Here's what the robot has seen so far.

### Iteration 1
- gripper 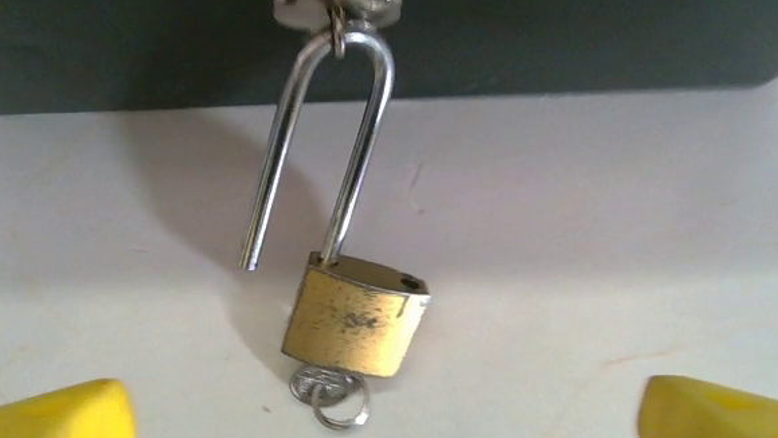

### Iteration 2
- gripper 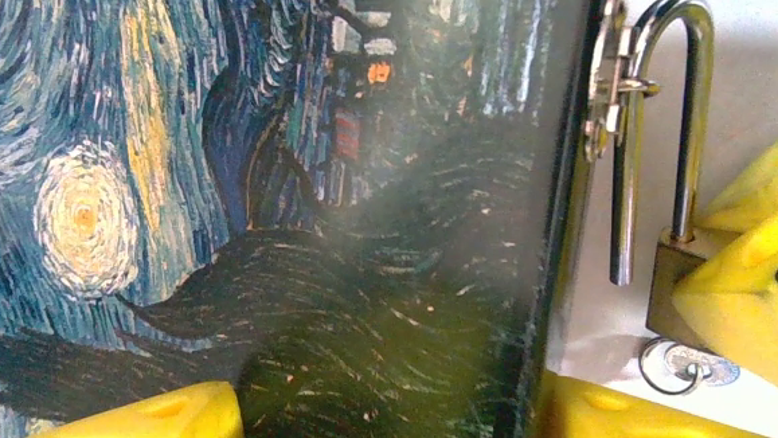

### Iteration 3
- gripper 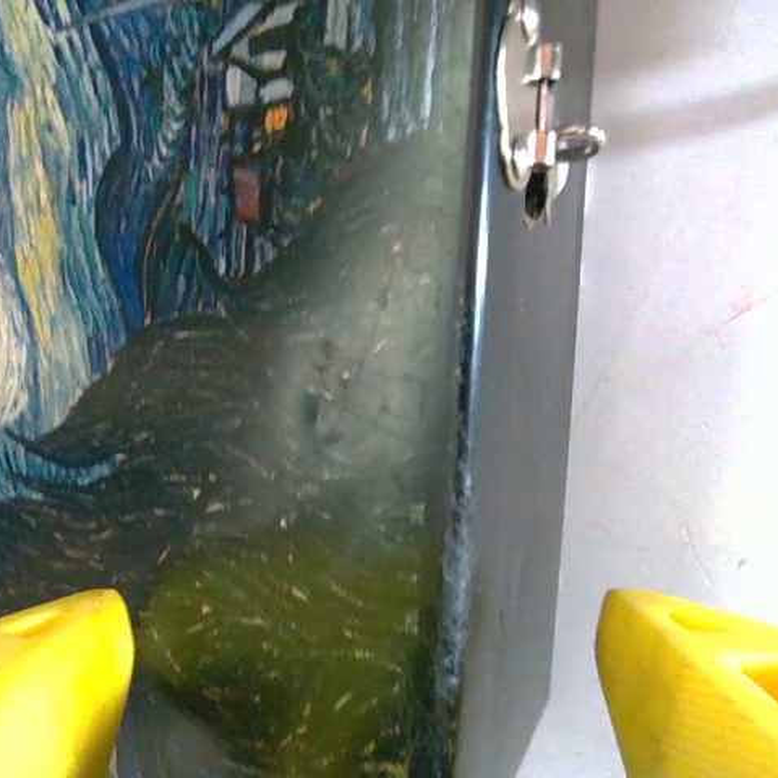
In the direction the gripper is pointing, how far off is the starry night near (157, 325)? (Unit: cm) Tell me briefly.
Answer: 0.9 centimetres or so.
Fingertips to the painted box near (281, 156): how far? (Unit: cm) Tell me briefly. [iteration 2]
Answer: 4.7 centimetres, roughly.
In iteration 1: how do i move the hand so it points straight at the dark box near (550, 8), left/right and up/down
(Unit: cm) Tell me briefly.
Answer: It needs 3.2 centimetres to the right and 6.3 centimetres up.
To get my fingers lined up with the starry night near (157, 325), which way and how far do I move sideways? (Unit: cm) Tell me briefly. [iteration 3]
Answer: It comes to 2.7 centimetres to the left.
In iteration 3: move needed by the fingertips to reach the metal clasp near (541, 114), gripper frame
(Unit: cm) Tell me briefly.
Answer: 1.9 centimetres to the right, 6.9 centimetres up and 0.6 centimetres forward from the fingertips.
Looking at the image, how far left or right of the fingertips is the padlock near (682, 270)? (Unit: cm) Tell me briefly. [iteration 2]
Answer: Probably 6.7 centimetres to the right.
